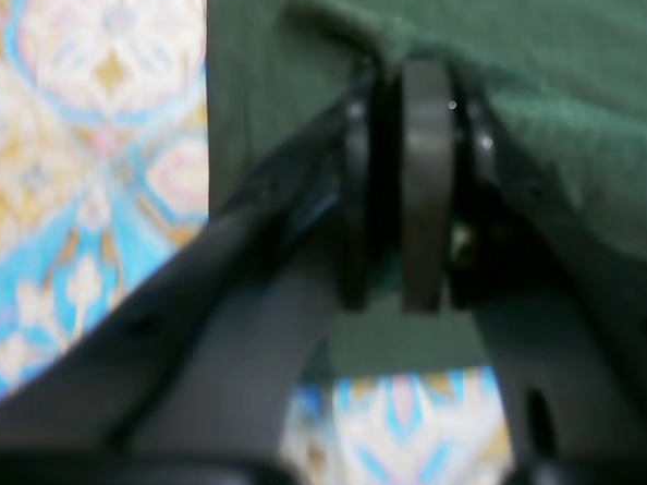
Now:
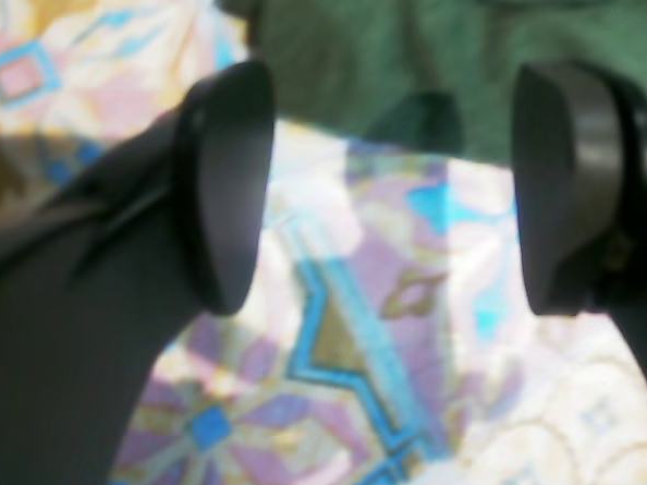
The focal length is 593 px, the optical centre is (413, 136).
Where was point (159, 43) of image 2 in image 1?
out of view
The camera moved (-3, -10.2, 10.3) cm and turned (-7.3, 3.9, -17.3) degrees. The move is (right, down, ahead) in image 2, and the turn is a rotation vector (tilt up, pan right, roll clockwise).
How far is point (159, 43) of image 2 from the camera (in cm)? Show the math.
In image 1: out of view, so can't triangulate
Depth by eye ≈ 13.9 cm
